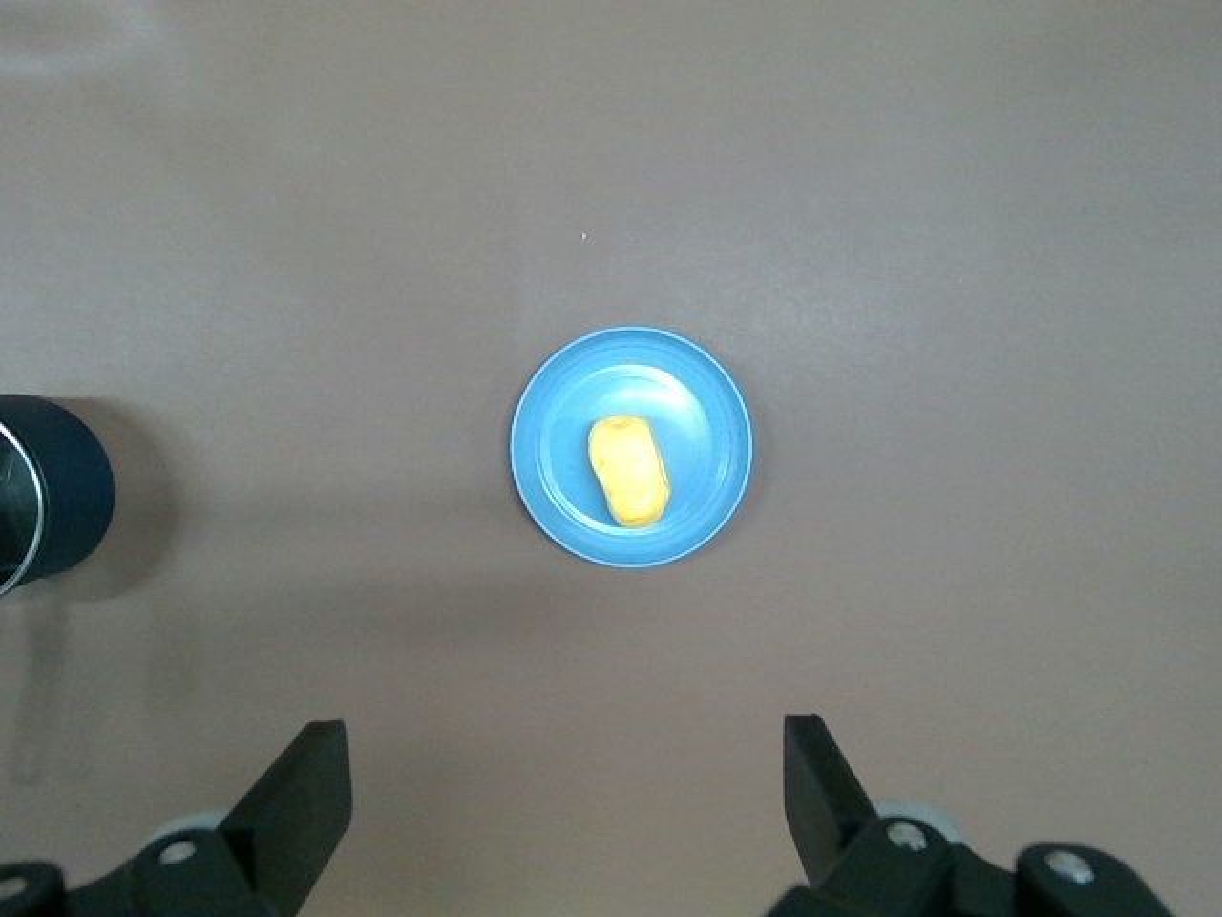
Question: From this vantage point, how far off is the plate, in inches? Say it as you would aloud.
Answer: twenty-four inches

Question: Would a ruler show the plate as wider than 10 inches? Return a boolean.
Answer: false

